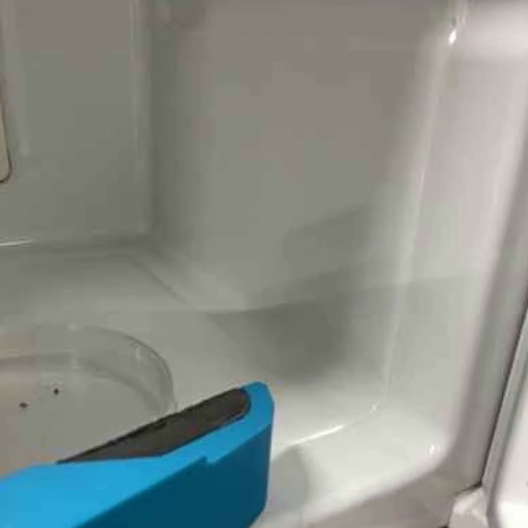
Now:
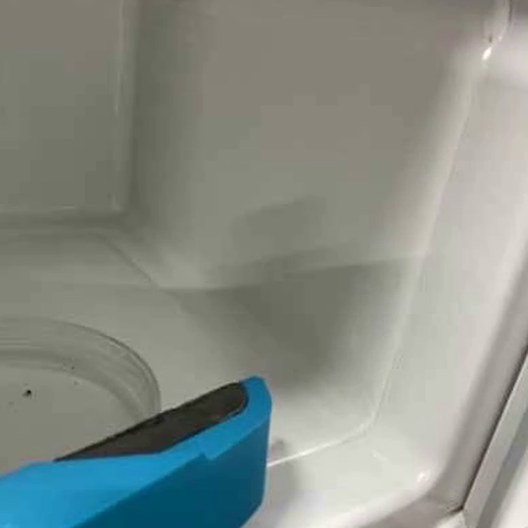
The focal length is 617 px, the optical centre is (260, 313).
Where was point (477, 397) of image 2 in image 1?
[477, 366]
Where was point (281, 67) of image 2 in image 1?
[276, 78]
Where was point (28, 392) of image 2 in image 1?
[56, 391]
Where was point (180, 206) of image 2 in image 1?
[197, 220]
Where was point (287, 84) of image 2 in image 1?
[282, 92]
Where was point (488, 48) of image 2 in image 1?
[453, 31]
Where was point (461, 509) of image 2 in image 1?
[480, 484]
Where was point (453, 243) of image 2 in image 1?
[440, 220]
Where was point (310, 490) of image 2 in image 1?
[323, 468]
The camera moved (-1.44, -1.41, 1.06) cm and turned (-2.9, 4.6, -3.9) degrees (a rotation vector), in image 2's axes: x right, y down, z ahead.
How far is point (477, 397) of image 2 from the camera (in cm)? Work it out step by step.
Match in image 1: (477, 366)
Lens distortion: small
Corrected for the turn = (477, 366) rotated by (2.9, -4.6, 3.9) degrees = (419, 346)
Shift in x = 419 - 477 = -58 px
Pixels from centre = 419 - 260 = 159 px
Depth = (focal length · move right - pixels from centre · move ahead) / shift = (617 · (-1.44) - 159 · 1.06) / (-58) = (-888.48 - 168.54) / (-58) = -1057.02 / (-58) = 18.2 cm
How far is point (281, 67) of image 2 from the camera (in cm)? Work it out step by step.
Match in image 1: (276, 78)
Lens distortion: small
Corrected for the turn = (276, 78) rotated by (2.9, -4.6, 3.9) degrees = (244, 41)
Shift in x = 244 - 281 = -37 px
Pixels from centre = 244 - 260 = -16 px
Depth = (focal length · move right - pixels from centre · move ahead) / shift = (617 · (-1.44) - (-16) · 1.06) / (-37) = (-888.48 - (-16.96)) / (-37) = -871.52 / (-37) = 23.6 cm
